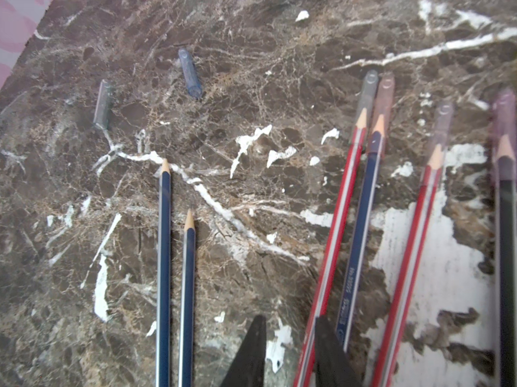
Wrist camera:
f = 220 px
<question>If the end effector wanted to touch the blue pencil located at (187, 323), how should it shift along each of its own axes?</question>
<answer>Left by 0.059 m, then down by 0.030 m, then forward by 0.024 m</answer>
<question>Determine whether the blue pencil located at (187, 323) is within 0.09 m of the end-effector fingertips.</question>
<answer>Yes</answer>
